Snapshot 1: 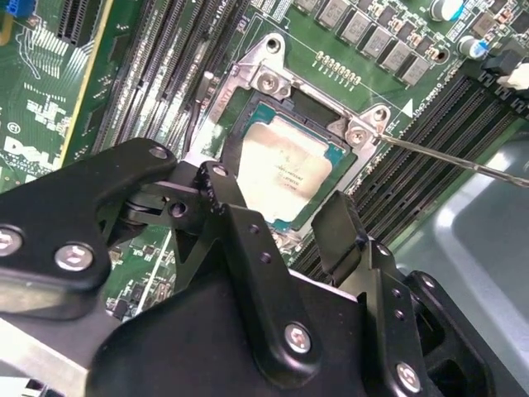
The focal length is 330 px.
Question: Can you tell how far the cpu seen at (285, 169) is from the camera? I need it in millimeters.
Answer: 153 mm

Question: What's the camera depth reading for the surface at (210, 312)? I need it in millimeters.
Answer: 66 mm

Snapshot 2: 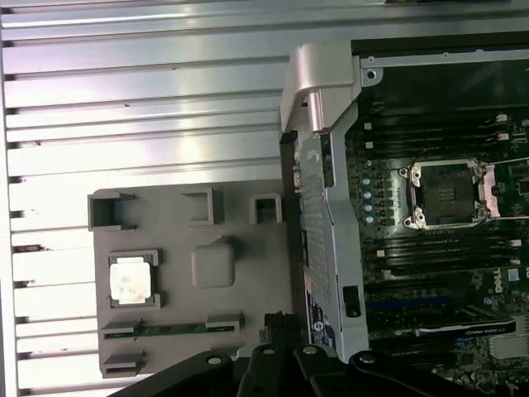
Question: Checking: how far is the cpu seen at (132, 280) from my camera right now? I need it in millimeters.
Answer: 348 mm

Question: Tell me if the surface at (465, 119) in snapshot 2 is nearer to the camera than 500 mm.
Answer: Yes

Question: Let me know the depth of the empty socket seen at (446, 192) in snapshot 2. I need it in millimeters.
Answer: 360 mm

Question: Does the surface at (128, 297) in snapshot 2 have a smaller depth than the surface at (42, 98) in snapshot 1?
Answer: No

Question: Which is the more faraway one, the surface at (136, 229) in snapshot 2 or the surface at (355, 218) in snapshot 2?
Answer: The surface at (136, 229) in snapshot 2

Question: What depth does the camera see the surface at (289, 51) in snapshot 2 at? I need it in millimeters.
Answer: 383 mm

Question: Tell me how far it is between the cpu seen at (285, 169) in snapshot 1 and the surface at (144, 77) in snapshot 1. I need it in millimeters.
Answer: 72 mm

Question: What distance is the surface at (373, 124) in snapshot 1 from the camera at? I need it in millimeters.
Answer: 148 mm

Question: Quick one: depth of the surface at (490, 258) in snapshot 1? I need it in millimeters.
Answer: 145 mm

